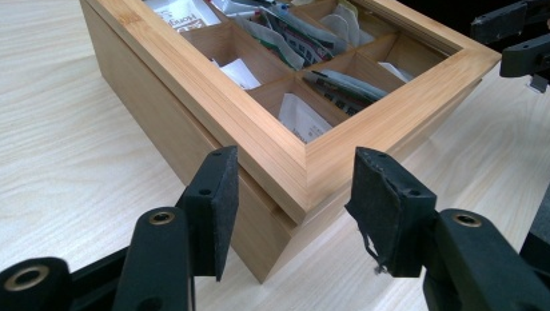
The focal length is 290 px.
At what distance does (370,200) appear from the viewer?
9.0cm

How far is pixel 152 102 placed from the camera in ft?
0.602

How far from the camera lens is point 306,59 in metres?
0.226

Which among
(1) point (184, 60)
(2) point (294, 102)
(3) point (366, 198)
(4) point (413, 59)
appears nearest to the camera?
(3) point (366, 198)

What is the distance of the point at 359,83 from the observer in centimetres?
17.4

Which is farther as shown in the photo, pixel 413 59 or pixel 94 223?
pixel 413 59

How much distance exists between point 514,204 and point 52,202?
365mm

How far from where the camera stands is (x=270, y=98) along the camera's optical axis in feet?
0.615

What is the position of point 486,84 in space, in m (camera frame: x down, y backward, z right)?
(-0.096, -0.391, 0.285)

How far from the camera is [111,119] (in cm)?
23.1

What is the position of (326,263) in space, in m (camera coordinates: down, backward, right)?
(0.072, -0.193, 0.034)

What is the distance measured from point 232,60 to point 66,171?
14.4cm

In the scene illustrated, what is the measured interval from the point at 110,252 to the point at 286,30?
0.196 m

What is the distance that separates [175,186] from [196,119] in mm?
76

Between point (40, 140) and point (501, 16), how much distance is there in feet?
1.195

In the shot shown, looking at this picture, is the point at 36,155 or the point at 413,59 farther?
the point at 413,59

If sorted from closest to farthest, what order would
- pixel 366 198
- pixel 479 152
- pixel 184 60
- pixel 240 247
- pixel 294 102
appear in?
pixel 366 198, pixel 184 60, pixel 240 247, pixel 294 102, pixel 479 152

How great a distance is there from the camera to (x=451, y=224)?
66 millimetres

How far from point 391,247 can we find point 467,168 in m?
0.252

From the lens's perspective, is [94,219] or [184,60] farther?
[94,219]

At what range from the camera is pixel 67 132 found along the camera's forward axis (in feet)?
0.706

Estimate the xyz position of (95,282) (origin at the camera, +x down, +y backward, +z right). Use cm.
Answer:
(2.8, -6.2, -3.9)

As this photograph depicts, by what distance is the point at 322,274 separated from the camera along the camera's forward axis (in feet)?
0.617
